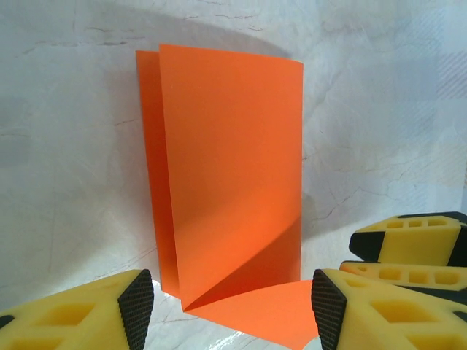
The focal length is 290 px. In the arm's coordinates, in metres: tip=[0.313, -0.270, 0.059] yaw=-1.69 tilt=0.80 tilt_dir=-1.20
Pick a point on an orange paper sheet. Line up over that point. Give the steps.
Orange paper sheet: pixel (222, 109)
Where the gripper would land: (185, 260)
Error right in the picture ≈ 0.018 m
Error up in the picture ≈ 0.059 m
Picture right, in the arm's axes = (cos(yaw), sin(yaw)) = (cos(-1.69), sin(-1.69)) = (-0.119, -0.993)
Picture up, in the arm's axes = (-sin(yaw), cos(yaw)) = (0.993, -0.119)
Move = error right · picture right + error up · picture up = 0.018 · (-0.119, -0.993) + 0.059 · (0.993, -0.119) = (0.056, -0.025) m
New position = tip + move = (0.313, -0.270) + (0.056, -0.025) = (0.369, -0.295) m
Distance to move = √(0.056² + (-0.025)²) = 0.061 m
Lined up before the move (within 0.02 m)? 0.061 ≥ 0.02, so no
